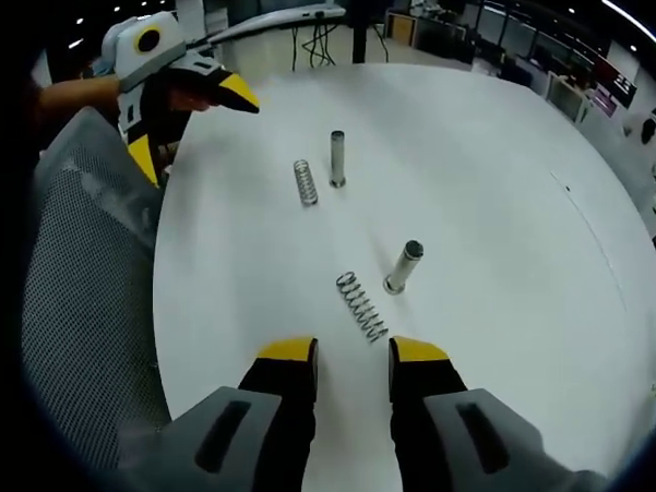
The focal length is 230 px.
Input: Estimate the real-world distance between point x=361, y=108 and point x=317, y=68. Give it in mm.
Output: Close to 252 millimetres.
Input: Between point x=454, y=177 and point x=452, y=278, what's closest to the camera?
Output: It looks like point x=452, y=278 is nearer.
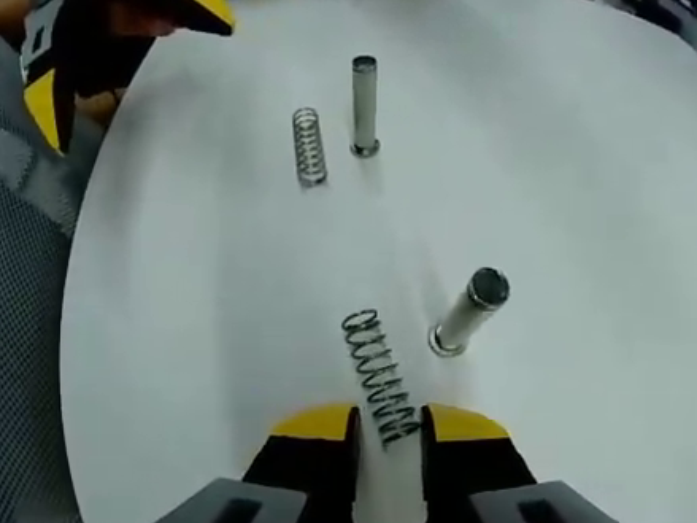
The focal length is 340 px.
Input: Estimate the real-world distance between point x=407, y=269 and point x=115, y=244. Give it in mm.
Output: Close to 171 millimetres.
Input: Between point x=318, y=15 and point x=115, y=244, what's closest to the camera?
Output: It looks like point x=115, y=244 is nearer.
